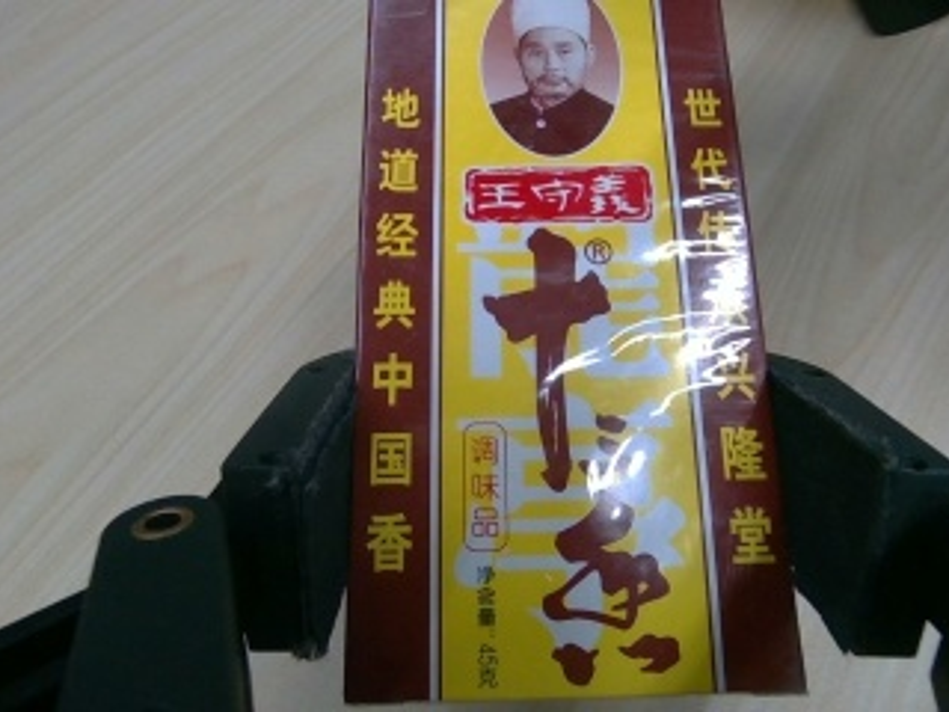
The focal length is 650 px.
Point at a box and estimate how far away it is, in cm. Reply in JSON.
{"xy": [573, 565], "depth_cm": 7.4}
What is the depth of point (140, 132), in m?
0.248
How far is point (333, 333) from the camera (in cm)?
19.4
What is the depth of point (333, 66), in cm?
25.9
